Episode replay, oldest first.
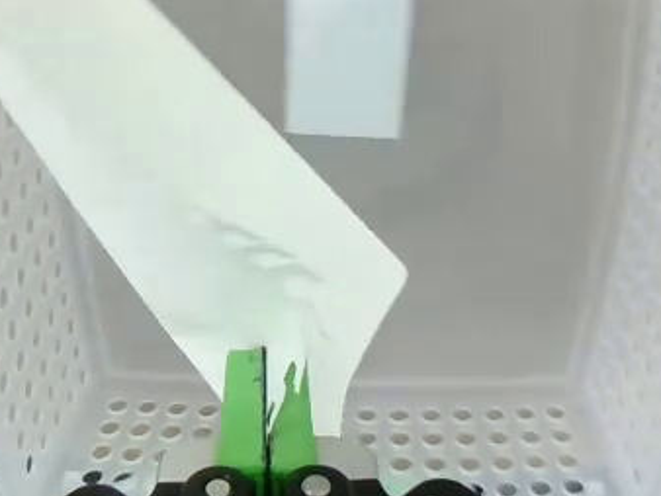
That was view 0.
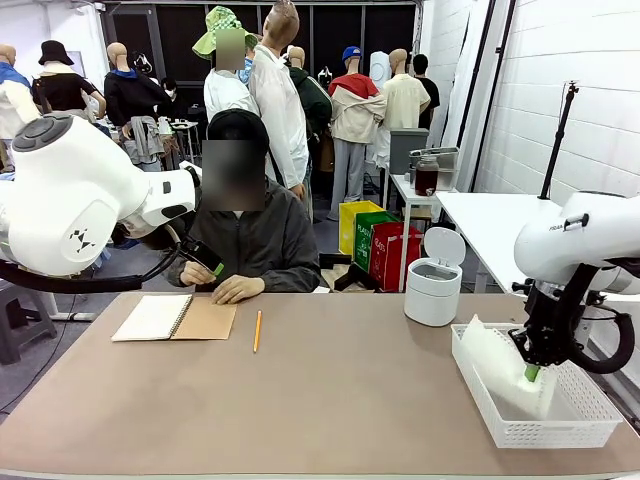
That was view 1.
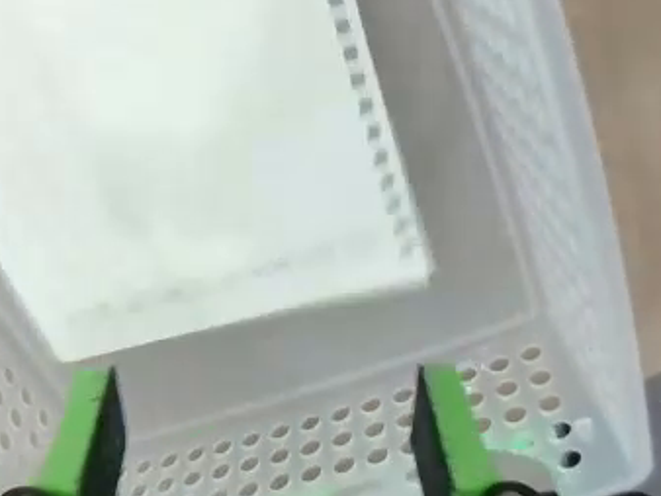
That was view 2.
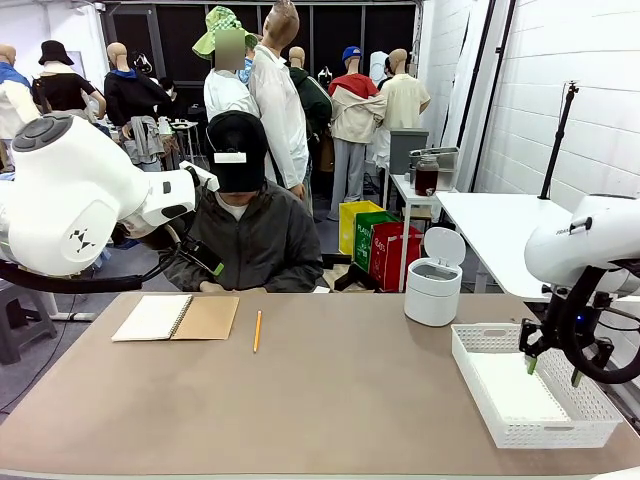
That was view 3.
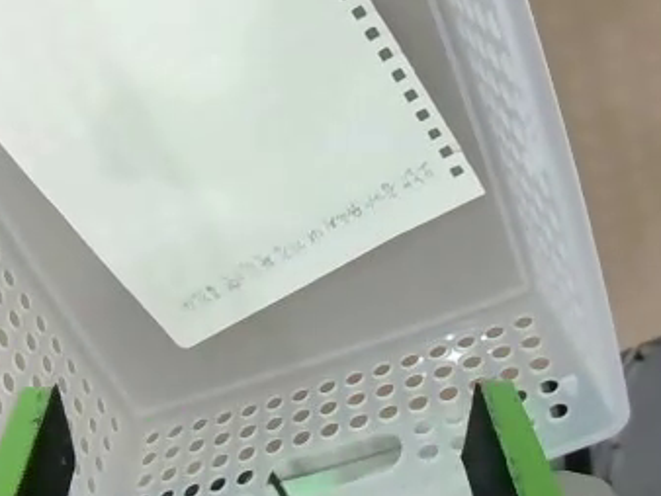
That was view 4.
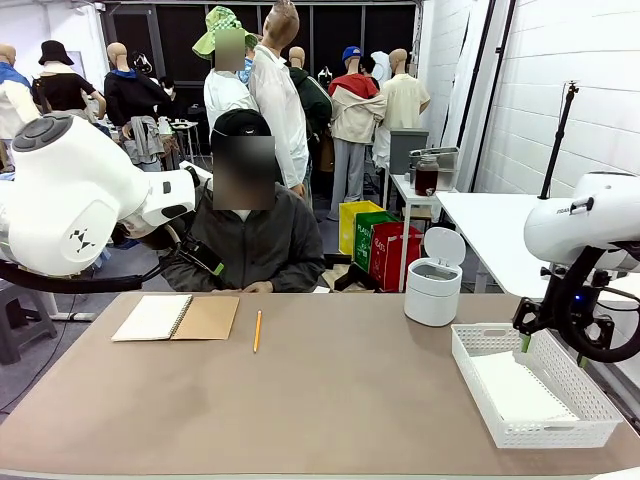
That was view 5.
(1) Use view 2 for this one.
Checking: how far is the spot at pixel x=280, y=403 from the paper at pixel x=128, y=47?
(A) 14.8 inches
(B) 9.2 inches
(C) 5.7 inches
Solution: C
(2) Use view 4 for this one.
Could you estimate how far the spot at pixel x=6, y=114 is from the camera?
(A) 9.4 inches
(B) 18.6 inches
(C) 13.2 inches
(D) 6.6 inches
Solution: A
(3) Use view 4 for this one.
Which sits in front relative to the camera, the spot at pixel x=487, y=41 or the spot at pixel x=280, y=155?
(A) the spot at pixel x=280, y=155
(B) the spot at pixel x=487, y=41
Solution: B
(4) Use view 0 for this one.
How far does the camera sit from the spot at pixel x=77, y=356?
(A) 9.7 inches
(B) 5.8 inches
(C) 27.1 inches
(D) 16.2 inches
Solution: A
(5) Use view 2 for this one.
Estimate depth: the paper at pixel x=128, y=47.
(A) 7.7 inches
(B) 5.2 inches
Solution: A
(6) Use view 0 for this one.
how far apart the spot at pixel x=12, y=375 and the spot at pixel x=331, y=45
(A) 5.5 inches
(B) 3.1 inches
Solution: A
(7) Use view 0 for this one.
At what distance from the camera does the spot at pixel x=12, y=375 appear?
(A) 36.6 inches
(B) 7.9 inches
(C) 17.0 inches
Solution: B
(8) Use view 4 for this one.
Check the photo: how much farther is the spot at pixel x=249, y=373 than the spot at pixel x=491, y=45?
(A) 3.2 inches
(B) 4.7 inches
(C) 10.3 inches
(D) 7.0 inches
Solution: B
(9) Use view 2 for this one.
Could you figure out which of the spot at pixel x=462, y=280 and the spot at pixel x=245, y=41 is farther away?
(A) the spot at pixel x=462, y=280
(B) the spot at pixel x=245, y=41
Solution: A
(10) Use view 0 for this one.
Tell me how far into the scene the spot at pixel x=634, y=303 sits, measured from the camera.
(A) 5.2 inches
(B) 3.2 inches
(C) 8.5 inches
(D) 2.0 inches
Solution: C
